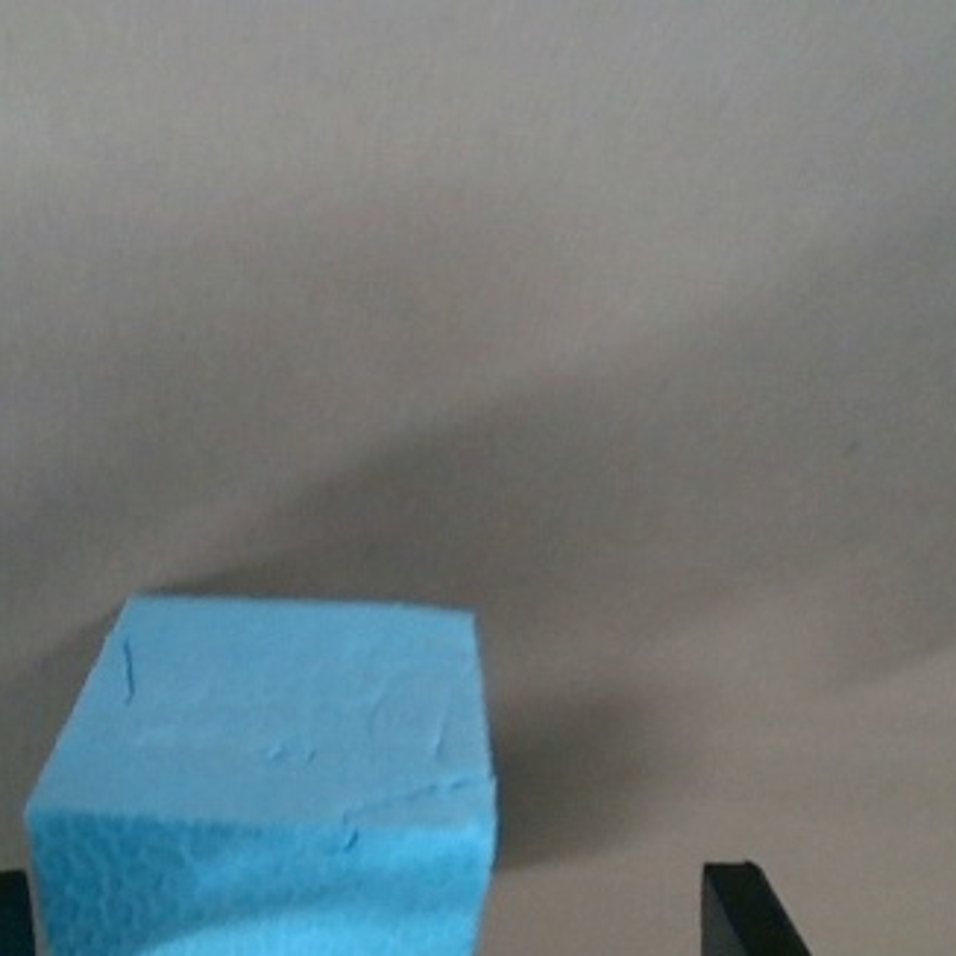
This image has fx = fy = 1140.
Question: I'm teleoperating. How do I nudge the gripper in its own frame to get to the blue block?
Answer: 0.4 inches to the left, 0.9 inches up, 1.0 inches back.

